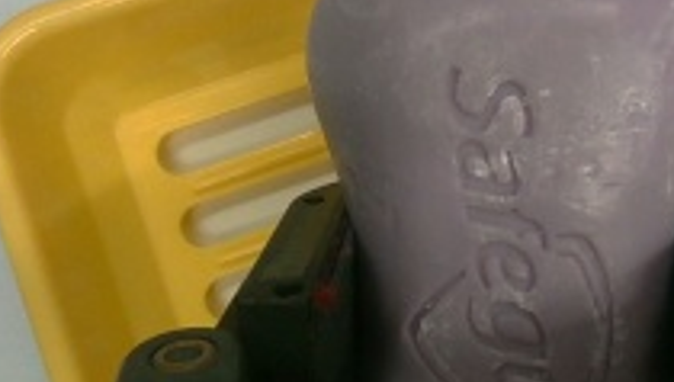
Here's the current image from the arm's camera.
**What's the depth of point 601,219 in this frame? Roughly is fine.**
7cm

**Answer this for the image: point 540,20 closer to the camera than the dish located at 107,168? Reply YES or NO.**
YES

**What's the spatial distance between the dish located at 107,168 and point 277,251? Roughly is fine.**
9cm

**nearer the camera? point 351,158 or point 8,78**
Point 351,158

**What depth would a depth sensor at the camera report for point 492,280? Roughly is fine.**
8cm

